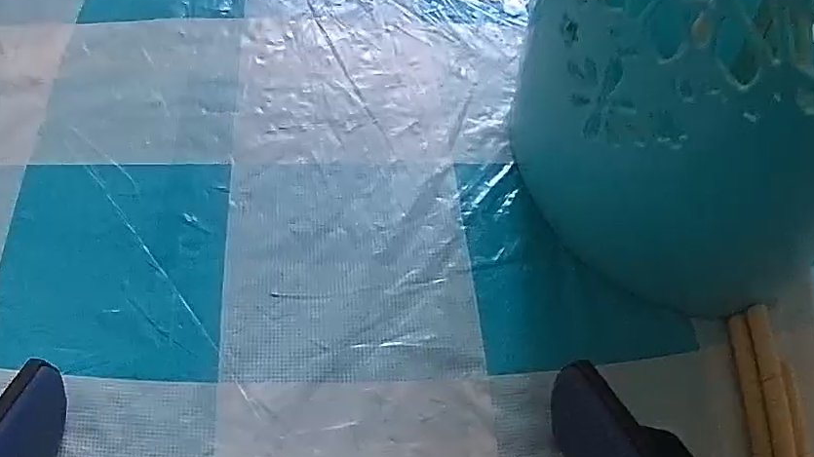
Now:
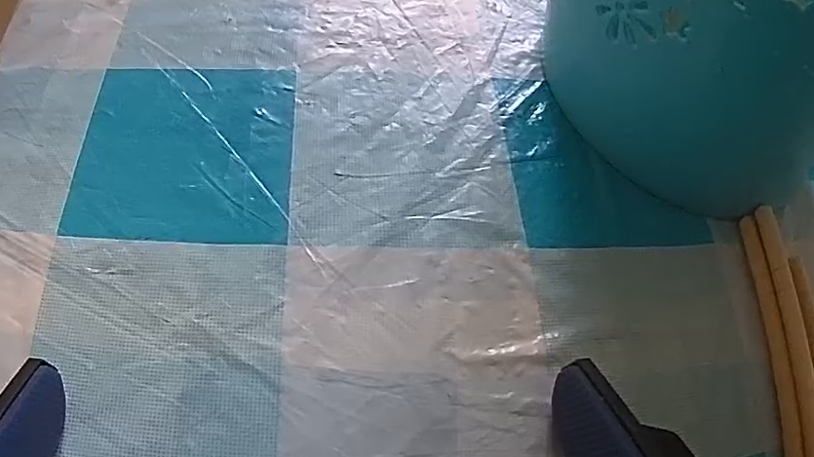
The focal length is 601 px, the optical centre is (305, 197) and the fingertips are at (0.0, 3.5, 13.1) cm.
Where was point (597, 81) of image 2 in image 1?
[573, 174]
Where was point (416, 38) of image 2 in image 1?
[368, 118]
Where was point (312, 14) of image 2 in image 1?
[252, 91]
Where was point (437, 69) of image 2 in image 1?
[390, 157]
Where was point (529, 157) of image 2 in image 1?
[494, 262]
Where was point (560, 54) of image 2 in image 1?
[532, 132]
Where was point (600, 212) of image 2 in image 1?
[570, 324]
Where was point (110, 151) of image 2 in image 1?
[29, 264]
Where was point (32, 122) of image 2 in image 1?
out of view
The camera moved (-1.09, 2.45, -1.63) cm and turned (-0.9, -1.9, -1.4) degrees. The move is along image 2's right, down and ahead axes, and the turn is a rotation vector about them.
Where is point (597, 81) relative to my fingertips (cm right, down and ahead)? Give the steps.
Match in image 1: (573, 174)
Lens distortion: too large to triangulate
Estimated depth: about 13.7 cm
Right of the camera: about 7.4 cm
Down from the camera: about -2.9 cm
From the fingertips = (right, down, depth) - fingertips = (7.4, -2.9, 13.7) - (0.0, 3.5, 13.1) = (7.4, -6.4, 0.6) cm
Between the fingers? no
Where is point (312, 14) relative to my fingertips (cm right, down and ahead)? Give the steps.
Match in image 1: (252, 91)
Lens distortion: too large to triangulate
Estimated depth: about 17.9 cm
Right of the camera = (x - centre x) * depth / focal length = (312 - 305) * 17.9 / 601 = 0.2 cm
Down from the camera = (y - centre y) * depth / focal length = (14 - 197) * 17.9 / 601 = -5.5 cm
From the fingertips = (right, down, depth) - fingertips = (0.2, -5.5, 17.9) - (0.0, 3.5, 13.1) = (0.2, -9.0, 4.8) cm
Between the fingers? no
